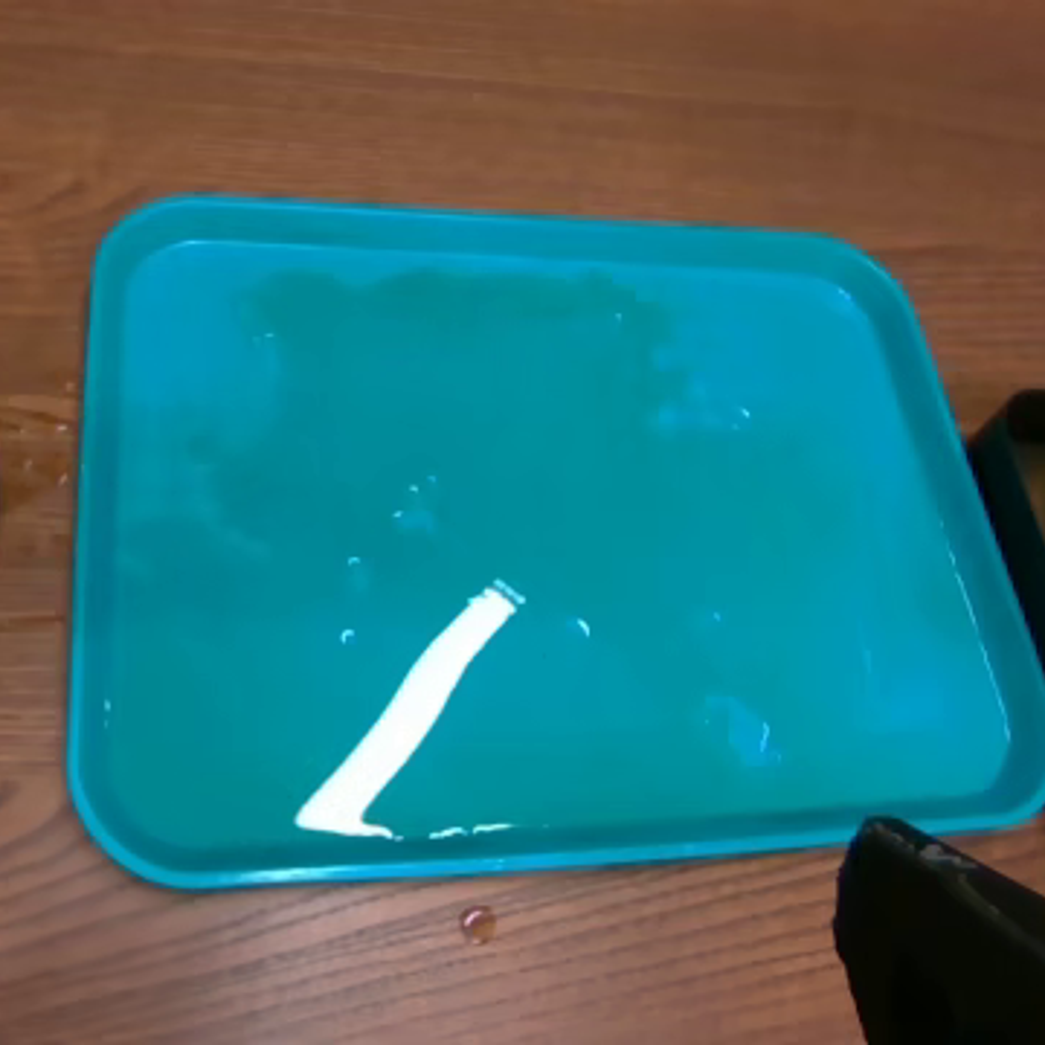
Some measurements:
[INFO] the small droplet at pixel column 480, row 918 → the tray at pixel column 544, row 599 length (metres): 0.130
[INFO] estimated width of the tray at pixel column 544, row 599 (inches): 16.1
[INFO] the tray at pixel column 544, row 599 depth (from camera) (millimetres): 400
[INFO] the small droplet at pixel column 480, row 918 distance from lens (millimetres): 347
